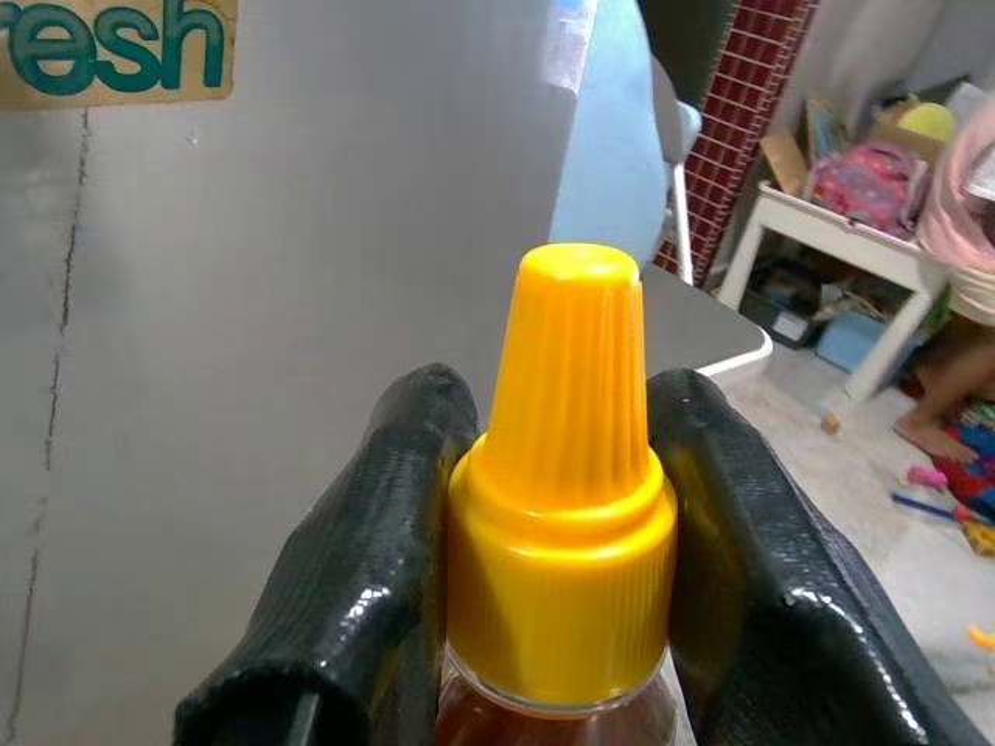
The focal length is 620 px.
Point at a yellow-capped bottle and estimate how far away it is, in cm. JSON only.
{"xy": [563, 484], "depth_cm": 6.6}
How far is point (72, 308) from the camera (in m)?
0.25
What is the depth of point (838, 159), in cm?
141.3
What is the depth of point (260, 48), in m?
0.25
